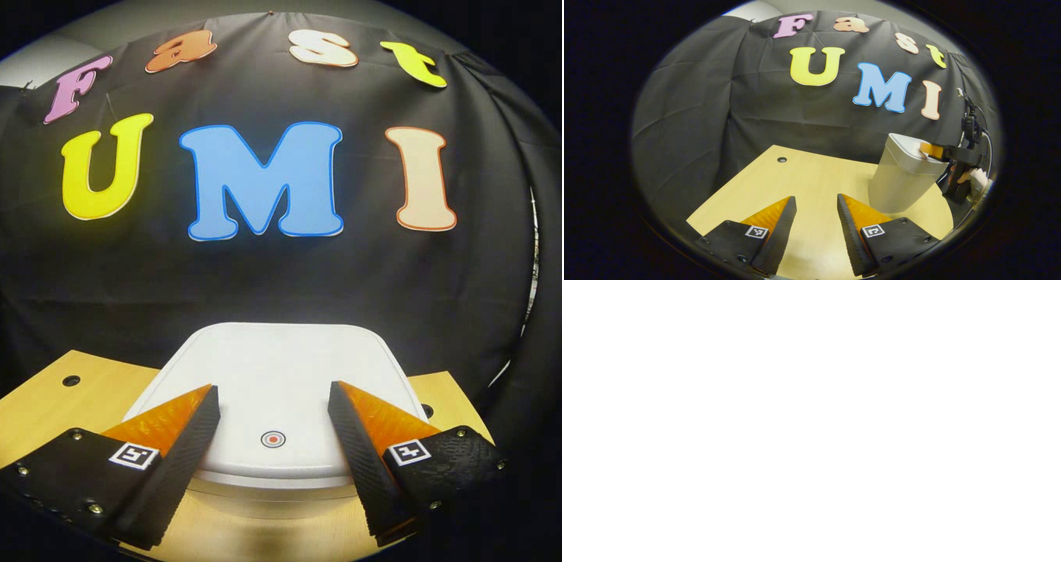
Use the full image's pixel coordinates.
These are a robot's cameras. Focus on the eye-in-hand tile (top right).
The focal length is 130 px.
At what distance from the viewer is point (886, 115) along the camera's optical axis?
0.694 metres

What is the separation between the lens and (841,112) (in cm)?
75.0

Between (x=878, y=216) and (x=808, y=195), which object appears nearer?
(x=878, y=216)

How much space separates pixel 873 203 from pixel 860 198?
80 millimetres

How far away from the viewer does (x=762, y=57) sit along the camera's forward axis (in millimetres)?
640

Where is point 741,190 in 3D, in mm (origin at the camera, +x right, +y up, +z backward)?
(-338, -251, -480)

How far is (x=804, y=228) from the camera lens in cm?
36.5

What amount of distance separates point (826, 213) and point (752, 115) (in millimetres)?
870

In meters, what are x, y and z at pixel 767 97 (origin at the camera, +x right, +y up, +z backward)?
(-0.316, 0.364, -0.772)

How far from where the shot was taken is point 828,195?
0.533 m

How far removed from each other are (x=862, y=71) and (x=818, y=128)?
51.6 cm

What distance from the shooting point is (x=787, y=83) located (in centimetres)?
71.6

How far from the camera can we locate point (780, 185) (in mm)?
561

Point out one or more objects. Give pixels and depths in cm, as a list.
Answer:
- white desktop bin [901, 177]: 30.6 cm
- wooden table [805, 182]: 59.9 cm

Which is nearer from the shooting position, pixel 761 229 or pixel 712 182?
pixel 761 229

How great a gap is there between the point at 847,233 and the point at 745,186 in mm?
585

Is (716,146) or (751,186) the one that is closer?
(751,186)

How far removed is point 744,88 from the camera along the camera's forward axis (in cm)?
75.5
